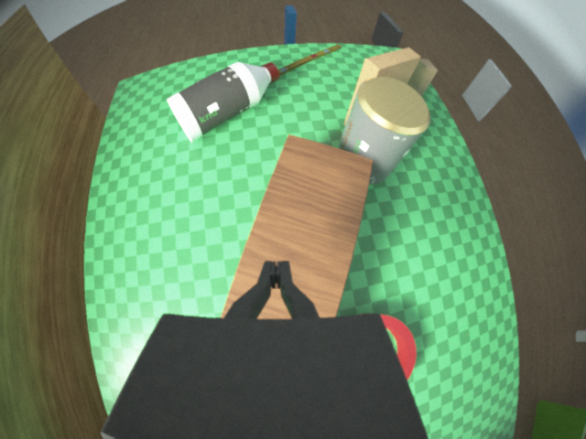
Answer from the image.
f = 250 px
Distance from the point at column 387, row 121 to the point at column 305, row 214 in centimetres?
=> 11
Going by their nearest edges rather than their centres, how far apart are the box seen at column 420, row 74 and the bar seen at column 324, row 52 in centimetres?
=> 14
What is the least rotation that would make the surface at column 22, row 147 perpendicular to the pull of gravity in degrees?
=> 90
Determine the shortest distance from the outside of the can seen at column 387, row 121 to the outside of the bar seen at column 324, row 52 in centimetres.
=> 15
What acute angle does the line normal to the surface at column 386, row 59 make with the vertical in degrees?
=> 0
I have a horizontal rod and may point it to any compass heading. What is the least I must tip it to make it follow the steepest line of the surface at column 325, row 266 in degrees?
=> 0
